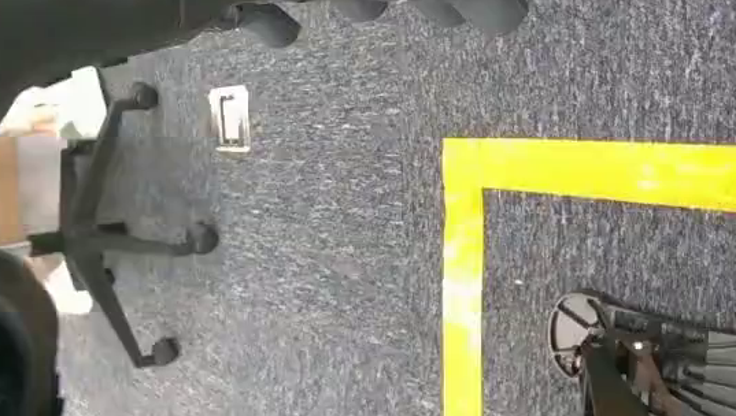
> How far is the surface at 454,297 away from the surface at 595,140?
roughly 10.7 in
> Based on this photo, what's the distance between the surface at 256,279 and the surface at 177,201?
That's roughly 11.9 in.
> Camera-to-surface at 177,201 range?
48.8 in.
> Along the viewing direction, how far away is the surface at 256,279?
42.0 in or so.
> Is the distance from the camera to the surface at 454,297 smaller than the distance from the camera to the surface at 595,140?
nope
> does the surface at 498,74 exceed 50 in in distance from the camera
nope
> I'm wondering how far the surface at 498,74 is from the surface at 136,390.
~49.9 in
